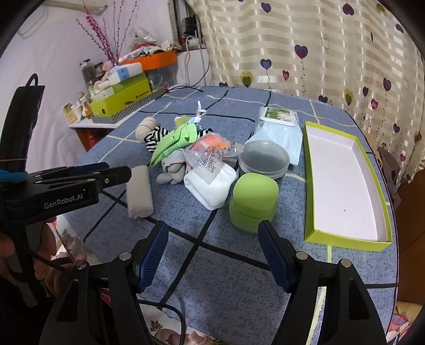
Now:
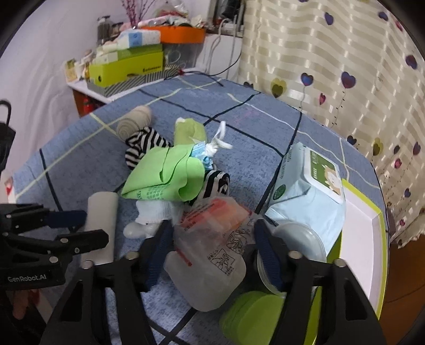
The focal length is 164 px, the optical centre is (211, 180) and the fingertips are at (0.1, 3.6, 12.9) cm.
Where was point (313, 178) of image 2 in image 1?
[266, 117]
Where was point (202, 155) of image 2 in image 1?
[193, 122]
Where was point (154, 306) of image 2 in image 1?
[183, 221]
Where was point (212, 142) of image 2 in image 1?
[198, 115]
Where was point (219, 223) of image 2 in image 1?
[208, 143]
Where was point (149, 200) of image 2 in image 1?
[169, 154]
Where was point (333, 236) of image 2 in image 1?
[297, 148]
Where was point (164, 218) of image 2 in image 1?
[180, 160]
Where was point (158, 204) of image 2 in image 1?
[175, 152]
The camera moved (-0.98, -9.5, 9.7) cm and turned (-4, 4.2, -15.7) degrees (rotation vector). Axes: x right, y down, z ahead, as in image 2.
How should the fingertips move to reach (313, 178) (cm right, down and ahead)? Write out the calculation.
In image 1: (266, 117)
Lens distortion: too large to triangulate
Estimated depth: about 15.5 cm
Right of the camera: about 11.1 cm
Down from the camera: about -0.2 cm
Offset = (right, down, depth) - fingertips = (11.1, -0.2, 15.5) - (0.1, 3.6, 12.9) = (11.0, -3.8, 2.6) cm
Is that point where the fingertips would close? no
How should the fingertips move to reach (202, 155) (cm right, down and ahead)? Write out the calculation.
In image 1: (193, 122)
Lens distortion: too large to triangulate
Estimated depth: about 14.7 cm
Right of the camera = (x - centre x) * depth / focal length = (202 - 211) * 14.7 / 164 = -0.8 cm
Down from the camera = (y - centre y) * depth / focal length = (155 - 180) * 14.7 / 164 = -2.2 cm
Offset = (right, down, depth) - fingertips = (-0.8, -2.2, 14.7) - (0.1, 3.6, 12.9) = (-0.9, -5.8, 1.8) cm
Is that point where the fingertips would close? no
